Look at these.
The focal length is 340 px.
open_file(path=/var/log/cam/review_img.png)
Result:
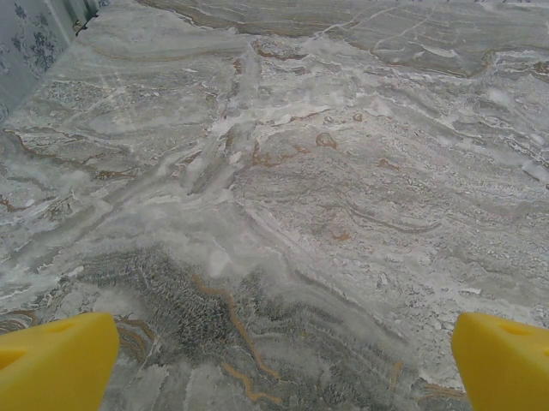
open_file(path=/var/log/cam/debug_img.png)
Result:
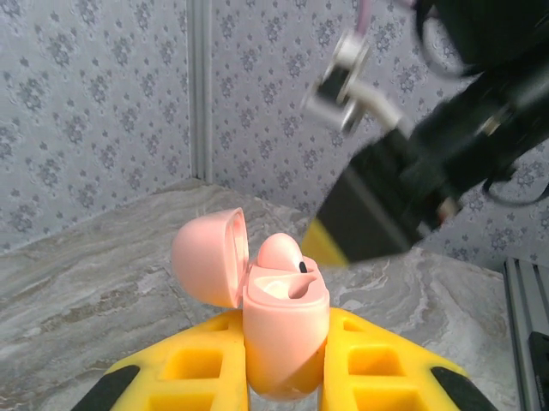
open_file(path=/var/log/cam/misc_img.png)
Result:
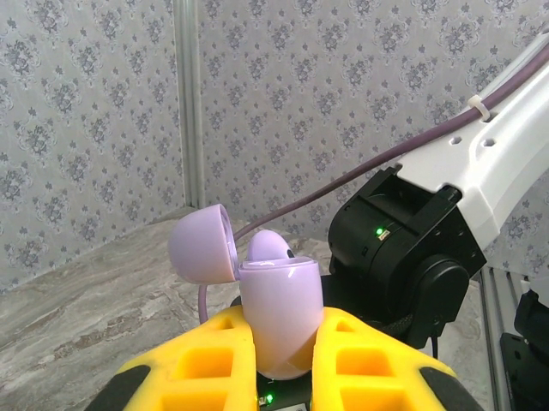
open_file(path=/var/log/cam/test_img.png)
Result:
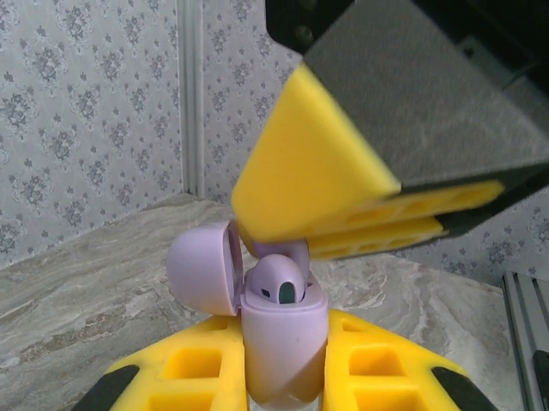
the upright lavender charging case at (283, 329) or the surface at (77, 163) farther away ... The surface at (77, 163).
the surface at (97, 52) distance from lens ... 59.6 centimeters.
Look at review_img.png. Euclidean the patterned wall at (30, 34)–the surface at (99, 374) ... 44.5 centimeters.
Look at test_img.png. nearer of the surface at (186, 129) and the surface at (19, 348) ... The surface at (19, 348).
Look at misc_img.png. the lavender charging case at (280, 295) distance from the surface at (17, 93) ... 63.7 centimeters.
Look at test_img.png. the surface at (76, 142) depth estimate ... 60.2 centimeters.
